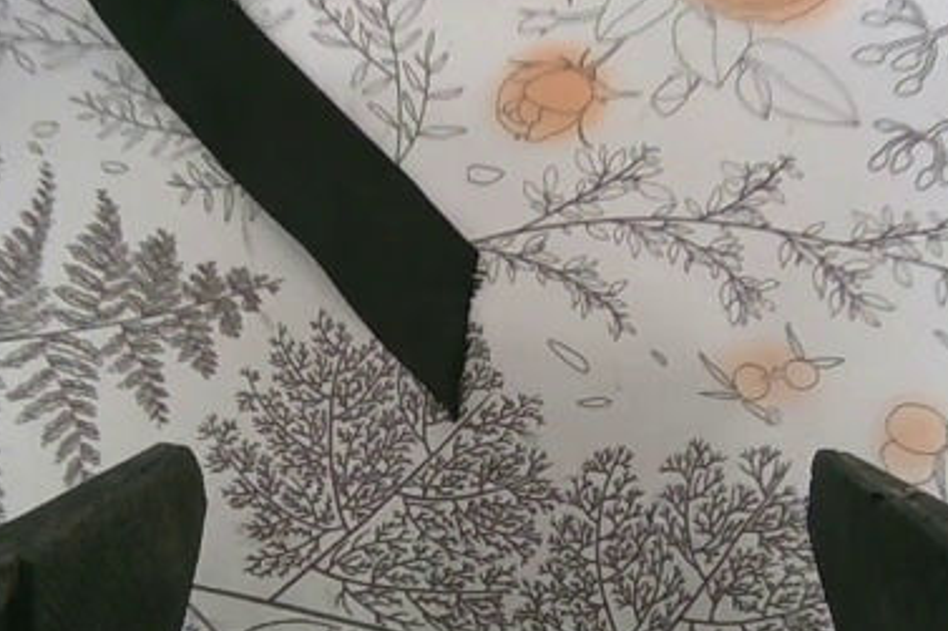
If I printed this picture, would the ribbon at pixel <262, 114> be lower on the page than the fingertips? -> No.
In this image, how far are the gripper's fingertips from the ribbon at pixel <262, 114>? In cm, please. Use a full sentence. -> The ribbon at pixel <262, 114> is located 8.9 centimeters from the end effector's fingertips.
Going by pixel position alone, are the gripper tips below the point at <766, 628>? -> No.
